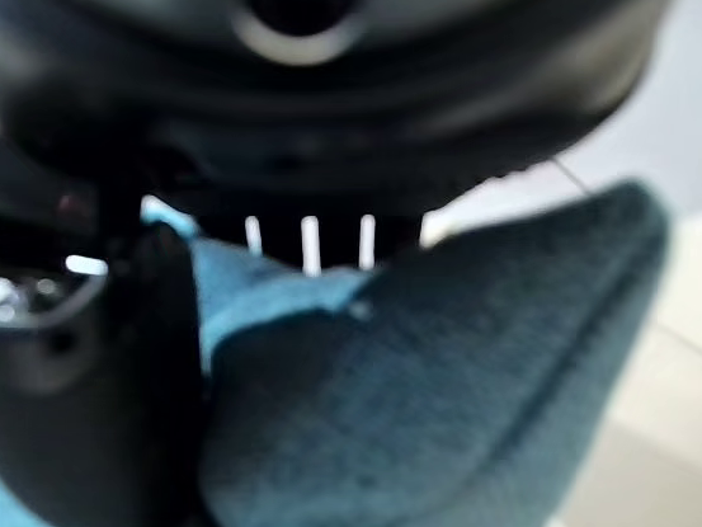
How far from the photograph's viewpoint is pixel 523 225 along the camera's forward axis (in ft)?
0.247

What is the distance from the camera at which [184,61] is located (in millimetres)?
52

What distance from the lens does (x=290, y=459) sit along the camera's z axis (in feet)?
0.214

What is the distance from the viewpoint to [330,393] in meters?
0.067

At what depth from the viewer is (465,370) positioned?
6.8cm

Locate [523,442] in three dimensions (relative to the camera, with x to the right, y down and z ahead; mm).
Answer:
(32, 34, 72)

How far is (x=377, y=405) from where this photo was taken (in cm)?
6.7

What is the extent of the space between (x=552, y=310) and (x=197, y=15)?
6.9 centimetres

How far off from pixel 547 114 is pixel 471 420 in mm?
52

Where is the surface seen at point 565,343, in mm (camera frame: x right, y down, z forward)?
(38, 14, 70)

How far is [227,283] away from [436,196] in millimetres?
49

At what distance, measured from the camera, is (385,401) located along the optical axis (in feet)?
0.221

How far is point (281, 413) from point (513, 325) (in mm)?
44

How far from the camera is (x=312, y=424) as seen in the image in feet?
0.217

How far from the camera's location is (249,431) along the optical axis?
6.6 centimetres

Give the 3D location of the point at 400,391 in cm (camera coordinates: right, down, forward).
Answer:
(0.9, 2.3, 6.7)
